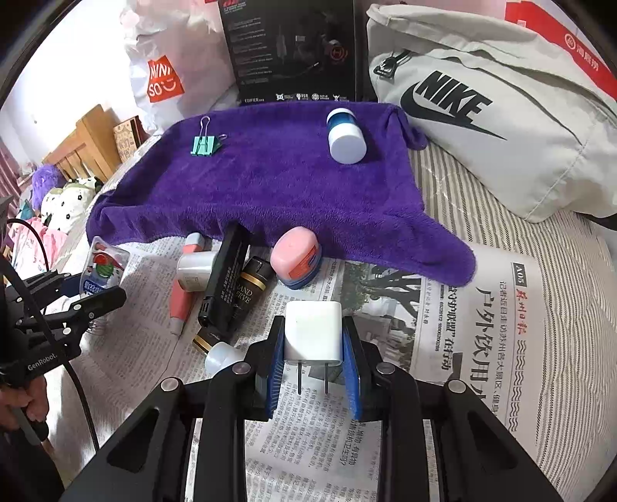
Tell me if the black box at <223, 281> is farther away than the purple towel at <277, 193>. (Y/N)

N.

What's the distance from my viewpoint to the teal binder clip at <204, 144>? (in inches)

Approx. 10.2 inches.

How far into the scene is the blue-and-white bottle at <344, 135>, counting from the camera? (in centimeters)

Approx. 19.7 centimeters.

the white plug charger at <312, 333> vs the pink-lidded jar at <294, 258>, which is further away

The pink-lidded jar.

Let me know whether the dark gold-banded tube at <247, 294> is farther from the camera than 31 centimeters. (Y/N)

N.

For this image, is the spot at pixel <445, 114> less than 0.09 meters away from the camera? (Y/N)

N.

